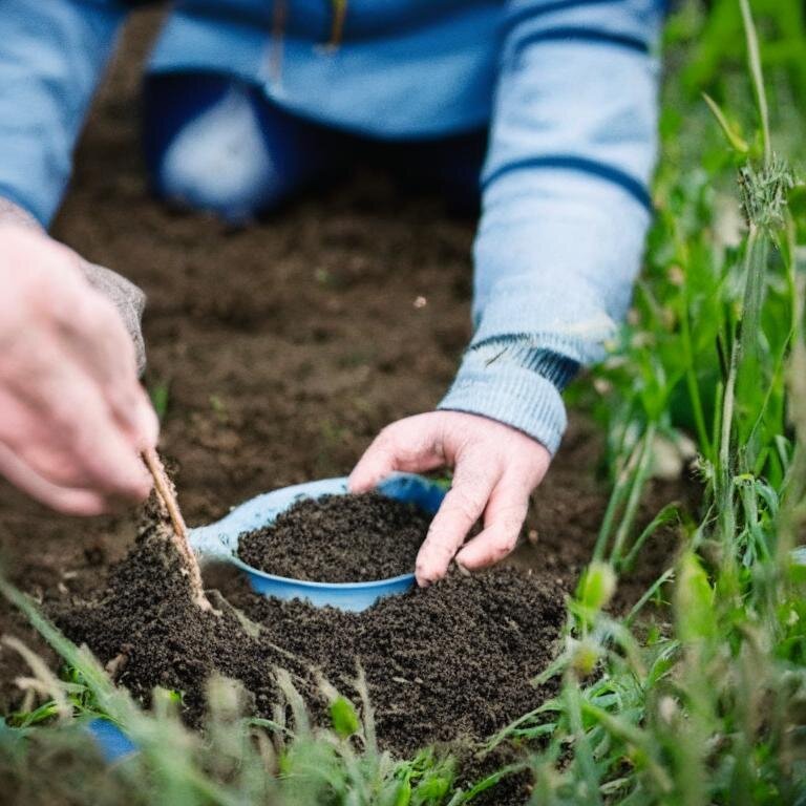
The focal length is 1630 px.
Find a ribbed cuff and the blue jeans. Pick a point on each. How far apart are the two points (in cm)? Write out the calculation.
Ribbed cuff: pixel (512, 390), depth ≈ 129.0 cm
Blue jeans: pixel (275, 149), depth ≈ 203.3 cm
Offset in the image plane ≈ 39.4 cm
Depth offset = 203.3 − 129.0 = 74.3 cm
Straight-line distance = √(offset in the image plane² + depth offset²) = √(39.4² + 74.3²) = 84.1 cm
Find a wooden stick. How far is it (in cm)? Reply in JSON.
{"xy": [176, 524], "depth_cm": 116.3}
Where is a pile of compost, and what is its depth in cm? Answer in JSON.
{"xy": [391, 640], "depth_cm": 115.6}
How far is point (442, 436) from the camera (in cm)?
128.2
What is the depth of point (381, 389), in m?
1.602
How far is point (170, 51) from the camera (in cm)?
202.7
